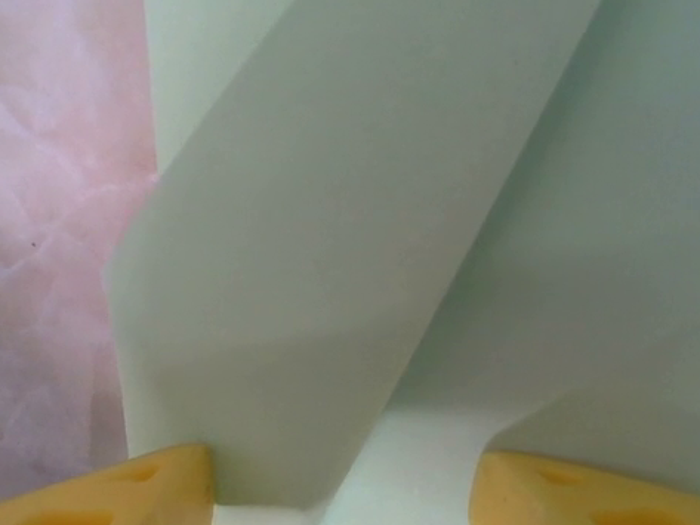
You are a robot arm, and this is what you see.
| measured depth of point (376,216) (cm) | 8 |
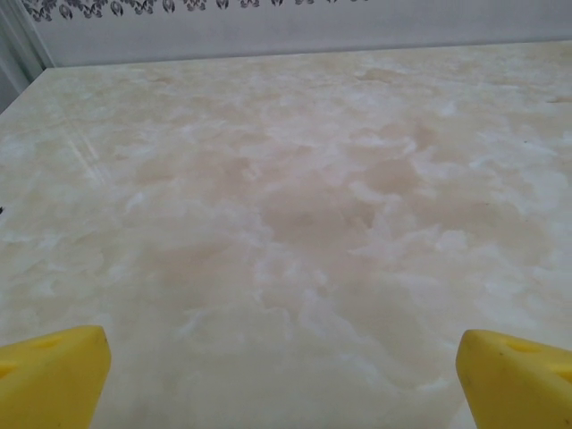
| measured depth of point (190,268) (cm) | 20 |
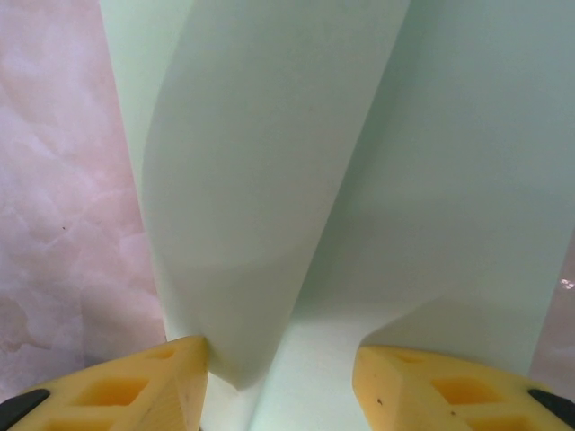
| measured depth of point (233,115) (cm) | 7 |
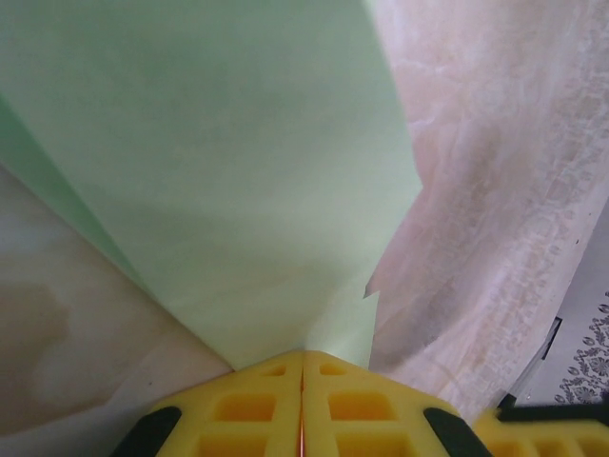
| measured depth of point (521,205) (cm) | 19 |
